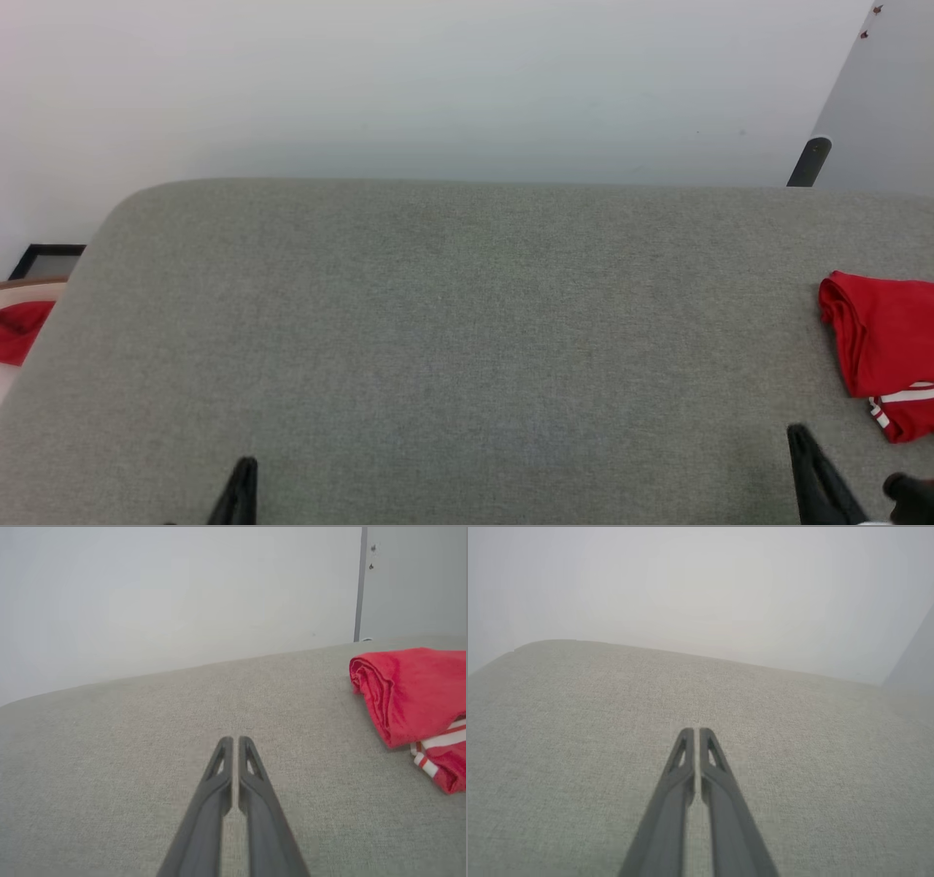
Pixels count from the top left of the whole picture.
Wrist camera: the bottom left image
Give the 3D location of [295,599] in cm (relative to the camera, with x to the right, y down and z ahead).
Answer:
(15.2, -24.7, 57.8)

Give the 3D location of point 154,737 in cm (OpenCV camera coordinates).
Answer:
(-9.7, 4.4, 29.8)

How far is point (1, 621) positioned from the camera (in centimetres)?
62.2

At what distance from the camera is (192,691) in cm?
36.9

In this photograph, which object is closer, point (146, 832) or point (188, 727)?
point (146, 832)

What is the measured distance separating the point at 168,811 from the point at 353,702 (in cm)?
23.1

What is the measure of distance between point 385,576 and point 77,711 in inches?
29.16

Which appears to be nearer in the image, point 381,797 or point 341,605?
point 381,797

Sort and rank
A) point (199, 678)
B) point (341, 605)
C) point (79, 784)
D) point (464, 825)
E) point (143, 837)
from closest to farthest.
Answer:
1. point (464, 825)
2. point (143, 837)
3. point (79, 784)
4. point (199, 678)
5. point (341, 605)

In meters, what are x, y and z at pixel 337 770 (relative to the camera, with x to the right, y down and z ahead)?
(0.093, 0.062, 0.215)

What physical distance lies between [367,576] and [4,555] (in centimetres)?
87.5

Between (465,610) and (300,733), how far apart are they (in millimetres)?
680

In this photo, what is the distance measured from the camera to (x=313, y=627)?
0.614m

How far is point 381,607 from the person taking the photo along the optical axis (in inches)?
24.53

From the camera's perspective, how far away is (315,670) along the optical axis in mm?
357

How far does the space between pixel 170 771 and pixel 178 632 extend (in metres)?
0.484

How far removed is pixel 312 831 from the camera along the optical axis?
182mm

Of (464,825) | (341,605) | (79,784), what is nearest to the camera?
(464,825)

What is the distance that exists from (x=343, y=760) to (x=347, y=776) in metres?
0.017

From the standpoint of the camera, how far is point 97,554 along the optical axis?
54.2cm

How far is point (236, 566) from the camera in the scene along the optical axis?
1.791 ft

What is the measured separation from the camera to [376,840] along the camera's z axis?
168 mm

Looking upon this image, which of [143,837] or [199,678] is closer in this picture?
[143,837]
